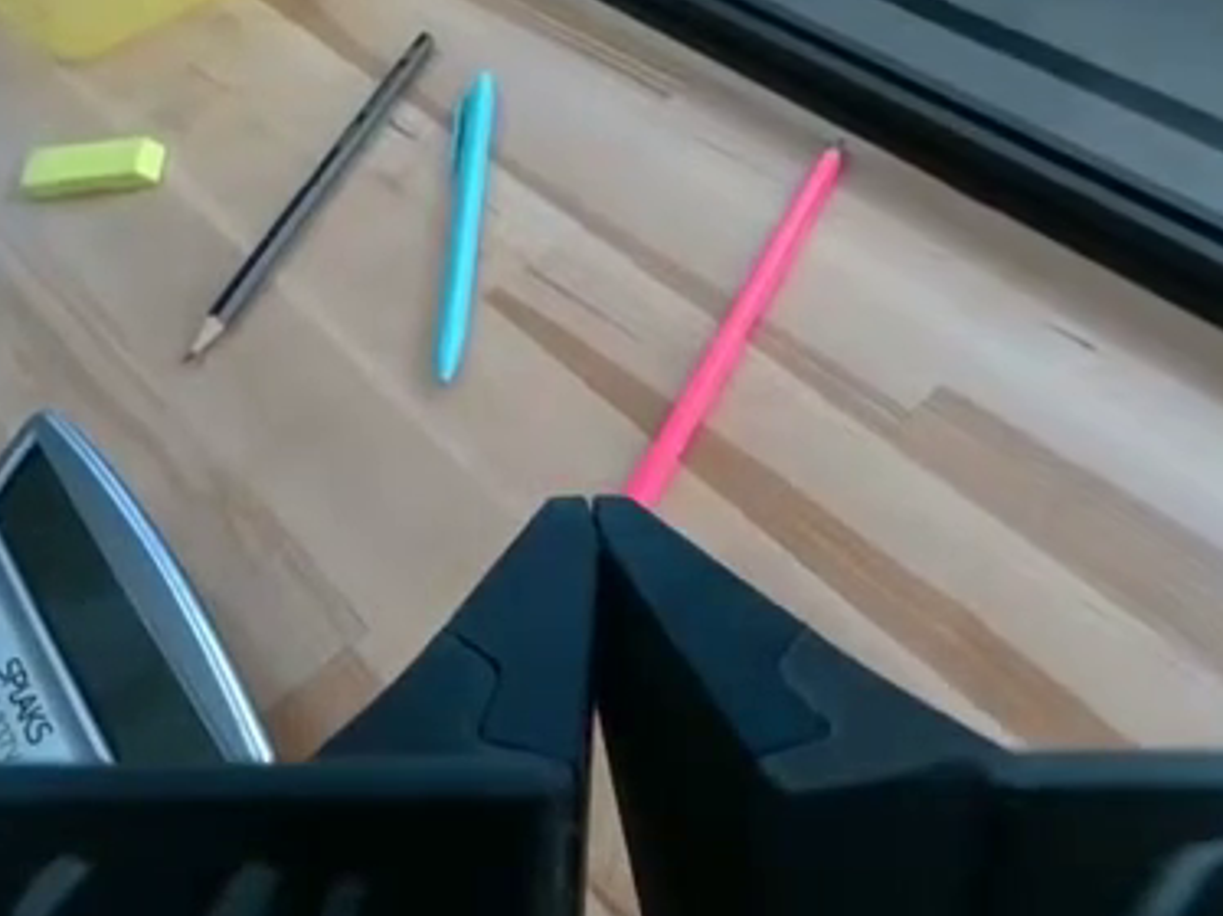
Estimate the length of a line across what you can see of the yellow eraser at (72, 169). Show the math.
True size ≈ 5.3 cm
Edges: (20, 176), (166, 159)
Size in the image = √((166 - 20)² + (176 - 159)²) = 147 px
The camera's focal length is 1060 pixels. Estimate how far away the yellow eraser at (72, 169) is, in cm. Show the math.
Distance from the camera = focal length × true size / size in the image = 1060 × 5.3 / 147 = 38.2 cm
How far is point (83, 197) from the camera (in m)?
0.380
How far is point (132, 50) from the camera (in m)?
0.441
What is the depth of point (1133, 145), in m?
1.634
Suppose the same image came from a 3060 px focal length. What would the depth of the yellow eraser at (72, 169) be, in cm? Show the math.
Distance from the camera = focal length × true size / size in the image = 3060 × 5.3 / 147 = 110.3 cm
